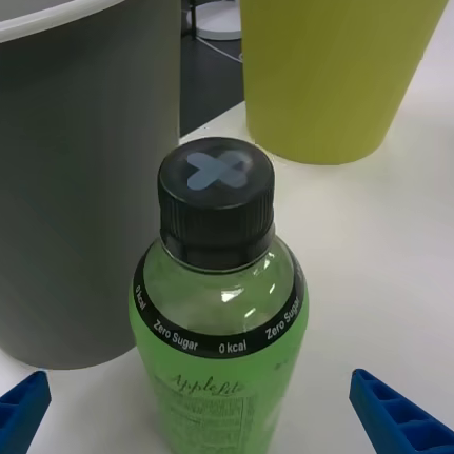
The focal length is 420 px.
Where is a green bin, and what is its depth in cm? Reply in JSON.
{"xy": [332, 30], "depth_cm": 32.2}
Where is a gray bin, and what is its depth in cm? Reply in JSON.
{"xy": [56, 190], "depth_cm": 16.8}
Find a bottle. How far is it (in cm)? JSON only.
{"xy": [221, 348], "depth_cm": 12.1}
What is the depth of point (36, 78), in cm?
12.9
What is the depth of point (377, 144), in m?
0.438
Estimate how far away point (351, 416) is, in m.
0.265
